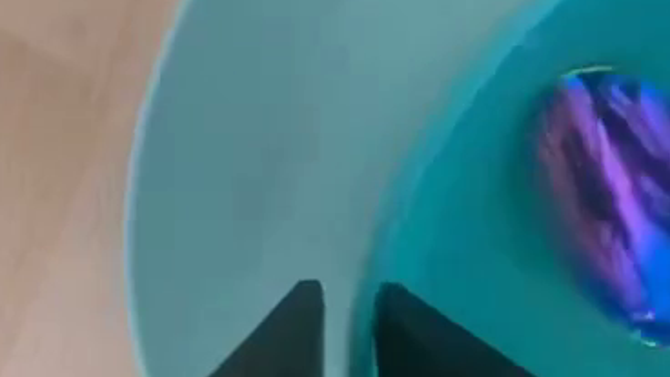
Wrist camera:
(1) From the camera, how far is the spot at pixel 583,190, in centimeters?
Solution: roughly 15.2 cm
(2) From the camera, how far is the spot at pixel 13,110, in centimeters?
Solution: roughly 14.8 cm
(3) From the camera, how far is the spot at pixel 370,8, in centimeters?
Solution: roughly 15.6 cm
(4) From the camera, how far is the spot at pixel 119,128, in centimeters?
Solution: roughly 15.1 cm
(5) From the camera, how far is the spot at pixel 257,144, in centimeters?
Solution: roughly 15.6 cm
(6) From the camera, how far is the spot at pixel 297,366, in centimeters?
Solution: roughly 7.3 cm
